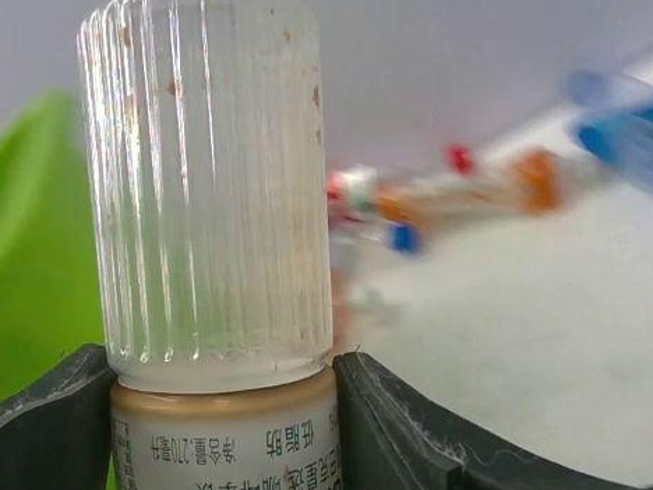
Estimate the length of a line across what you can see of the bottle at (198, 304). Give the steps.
Actual size ≈ 4.4 cm
Edge pixels: (102, 310), (327, 297)
Size in the image = √((327 - 102)² + (310 - 297)²) = 225 px
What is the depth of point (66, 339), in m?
0.258
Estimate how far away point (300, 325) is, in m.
0.115
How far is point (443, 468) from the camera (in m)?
0.075
